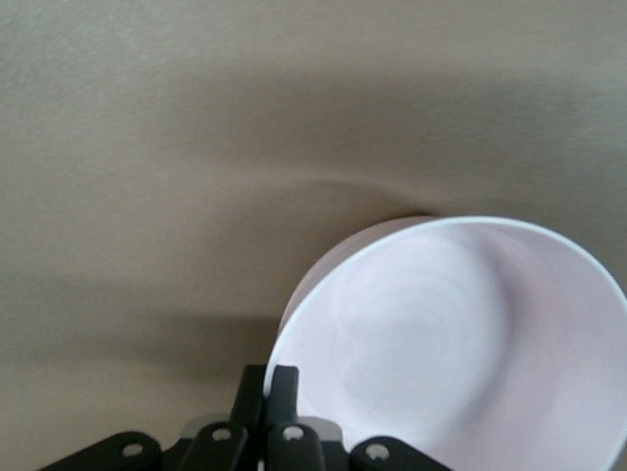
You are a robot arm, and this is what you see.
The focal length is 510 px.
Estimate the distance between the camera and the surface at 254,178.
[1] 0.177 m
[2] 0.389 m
1
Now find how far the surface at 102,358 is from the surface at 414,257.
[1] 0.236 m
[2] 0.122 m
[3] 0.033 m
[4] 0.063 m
2
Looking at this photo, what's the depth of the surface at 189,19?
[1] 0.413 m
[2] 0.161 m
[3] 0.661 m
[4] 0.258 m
2
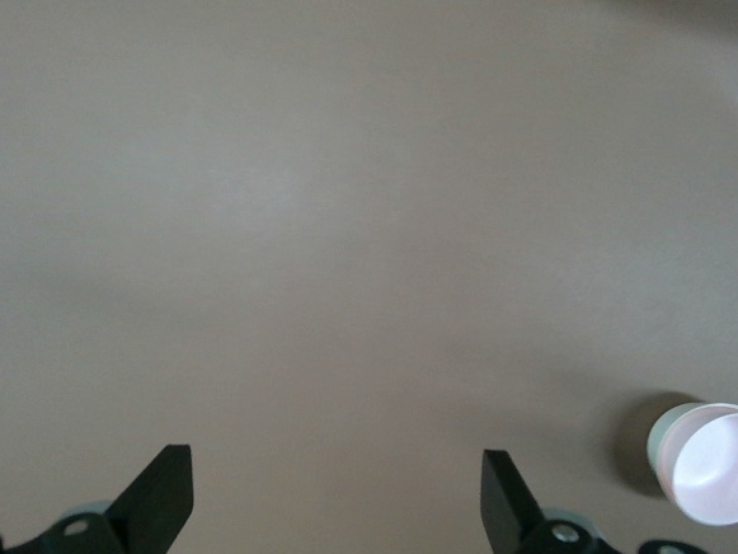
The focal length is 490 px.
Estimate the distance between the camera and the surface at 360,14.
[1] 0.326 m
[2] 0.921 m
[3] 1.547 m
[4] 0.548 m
4
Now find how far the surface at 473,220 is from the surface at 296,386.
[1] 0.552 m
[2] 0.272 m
2
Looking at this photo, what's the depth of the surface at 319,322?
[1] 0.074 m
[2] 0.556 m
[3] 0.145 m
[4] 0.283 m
2
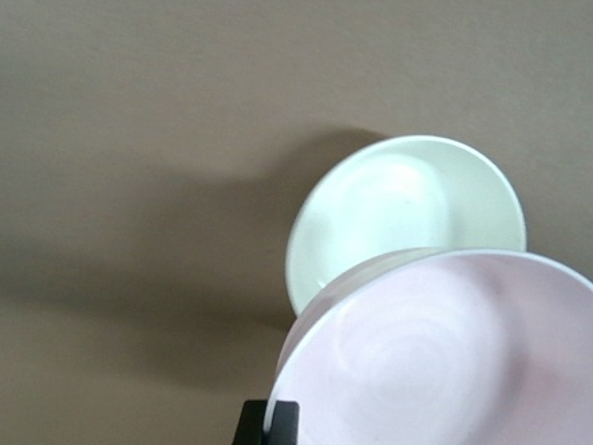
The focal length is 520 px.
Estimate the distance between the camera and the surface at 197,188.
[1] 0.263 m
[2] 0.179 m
1
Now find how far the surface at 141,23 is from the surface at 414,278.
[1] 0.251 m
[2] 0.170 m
2
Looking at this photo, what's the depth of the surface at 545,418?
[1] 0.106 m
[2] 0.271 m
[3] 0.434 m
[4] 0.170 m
4
